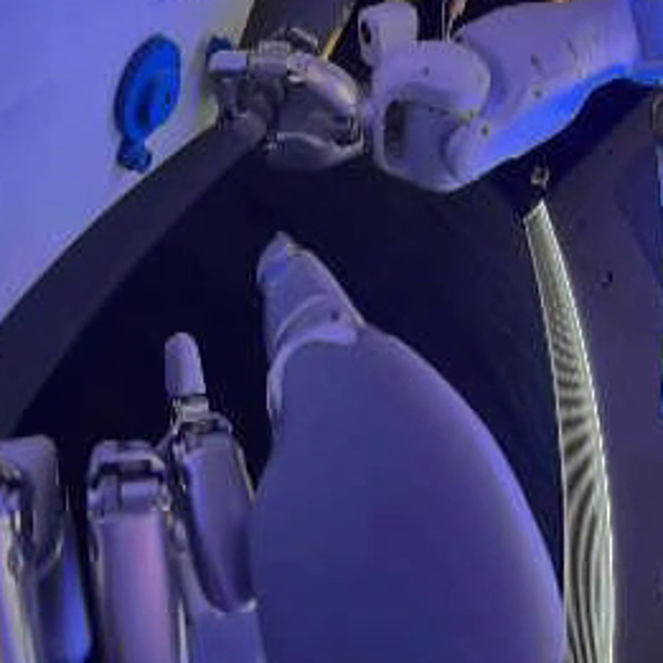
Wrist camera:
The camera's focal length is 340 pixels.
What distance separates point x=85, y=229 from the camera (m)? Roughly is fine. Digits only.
0.23
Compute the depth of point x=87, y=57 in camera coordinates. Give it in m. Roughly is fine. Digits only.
0.14
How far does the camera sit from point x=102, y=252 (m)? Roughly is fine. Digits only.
0.27
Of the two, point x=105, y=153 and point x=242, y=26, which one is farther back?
point x=242, y=26
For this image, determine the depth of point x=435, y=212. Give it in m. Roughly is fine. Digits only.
1.68
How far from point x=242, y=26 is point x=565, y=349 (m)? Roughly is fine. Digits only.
1.97
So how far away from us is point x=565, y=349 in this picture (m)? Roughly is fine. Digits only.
1.68
